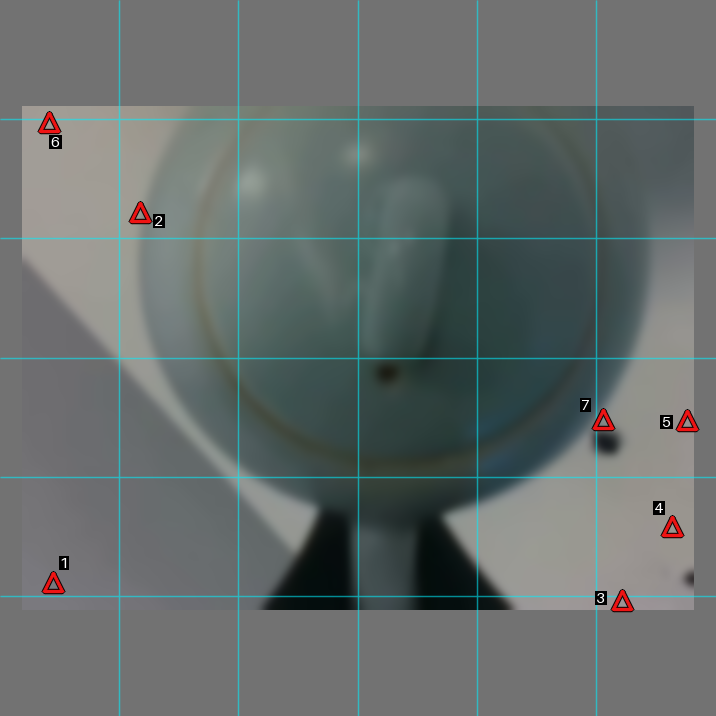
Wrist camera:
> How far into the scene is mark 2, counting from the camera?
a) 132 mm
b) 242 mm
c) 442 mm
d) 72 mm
b) 242 mm
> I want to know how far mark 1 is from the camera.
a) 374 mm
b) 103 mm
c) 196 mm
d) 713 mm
a) 374 mm
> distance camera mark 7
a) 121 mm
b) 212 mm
b) 212 mm
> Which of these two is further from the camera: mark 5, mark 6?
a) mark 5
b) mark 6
b) mark 6
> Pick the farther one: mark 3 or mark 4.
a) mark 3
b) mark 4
a) mark 3
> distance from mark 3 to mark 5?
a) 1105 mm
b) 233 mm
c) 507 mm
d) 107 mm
d) 107 mm
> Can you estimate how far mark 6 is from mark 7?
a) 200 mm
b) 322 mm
a) 200 mm
